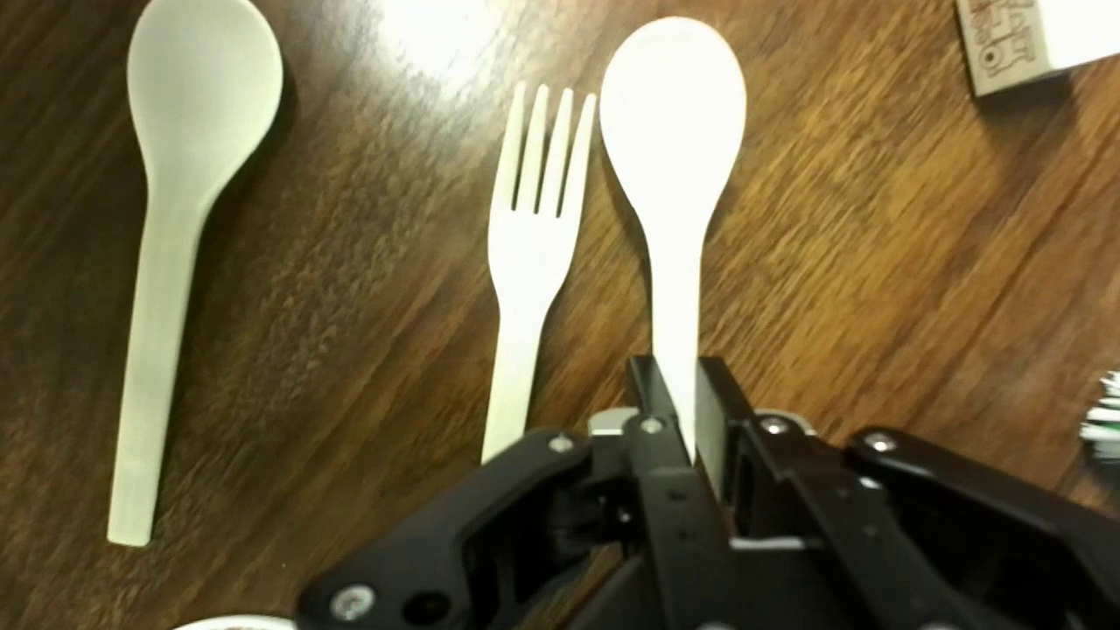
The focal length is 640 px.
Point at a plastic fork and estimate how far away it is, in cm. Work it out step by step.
Position in the image: (534, 254)
Edge pixels: (489, 269), (564, 281)
Size in pixels = √((564 - 489)² + (281 - 269)²) = 76 px
True size ≈ 2.1 cm
Distance = focal length · true size / size in pixels = 640 · 2.1 / 76 = 17.7 cm
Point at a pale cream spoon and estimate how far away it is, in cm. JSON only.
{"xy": [674, 113], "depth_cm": 17.0}
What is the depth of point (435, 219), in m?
0.18
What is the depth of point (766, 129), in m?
0.19
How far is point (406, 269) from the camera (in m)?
0.18
